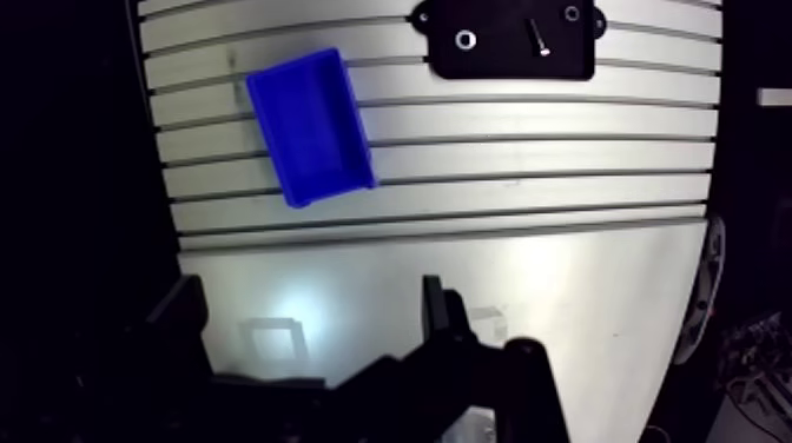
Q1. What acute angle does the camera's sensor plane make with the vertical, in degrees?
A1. 70

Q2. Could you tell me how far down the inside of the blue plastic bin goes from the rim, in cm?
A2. 7

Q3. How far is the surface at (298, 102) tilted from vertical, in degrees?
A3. 87

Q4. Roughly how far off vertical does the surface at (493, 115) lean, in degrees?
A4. 90

